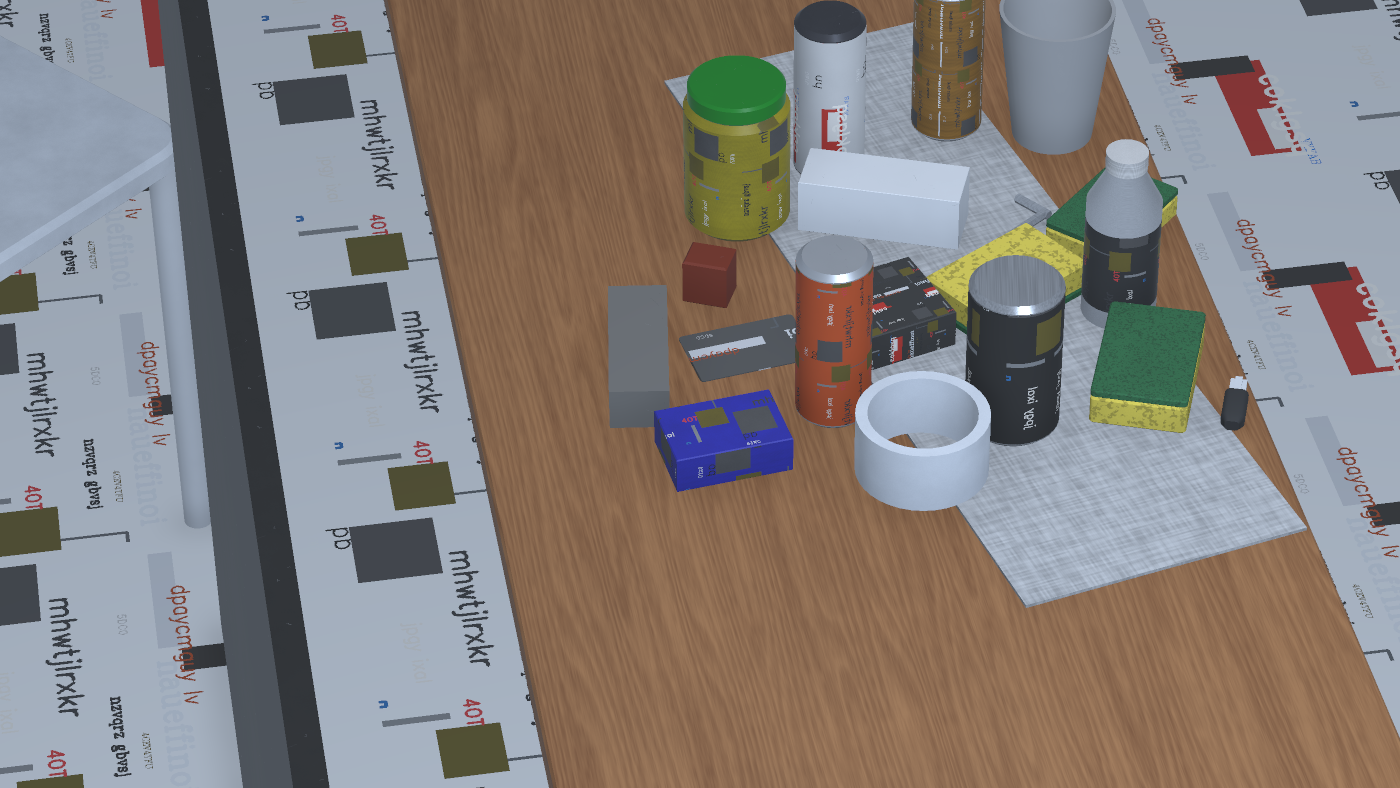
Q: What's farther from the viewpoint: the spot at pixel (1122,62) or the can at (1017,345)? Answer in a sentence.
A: Checking the spot at pixel (1122,62) against the can at (1017,345), the farther from the camera turns out to be the spot at pixel (1122,62).
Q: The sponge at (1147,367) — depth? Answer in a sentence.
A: The distance from the camera to the sponge at (1147,367) is 3.16 m.
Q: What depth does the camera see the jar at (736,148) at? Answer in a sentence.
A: In this image, the depth of the jar at (736,148) is roughly 3.27 m.
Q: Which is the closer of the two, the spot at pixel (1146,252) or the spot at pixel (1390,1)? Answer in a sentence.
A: Checking the spot at pixel (1146,252) against the spot at pixel (1390,1), the one with less depth is the spot at pixel (1146,252).
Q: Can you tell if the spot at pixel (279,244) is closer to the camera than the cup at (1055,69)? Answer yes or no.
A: no
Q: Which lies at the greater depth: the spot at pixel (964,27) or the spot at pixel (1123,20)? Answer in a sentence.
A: Between the spot at pixel (964,27) and the spot at pixel (1123,20), the more distant from the lens is the spot at pixel (1123,20).
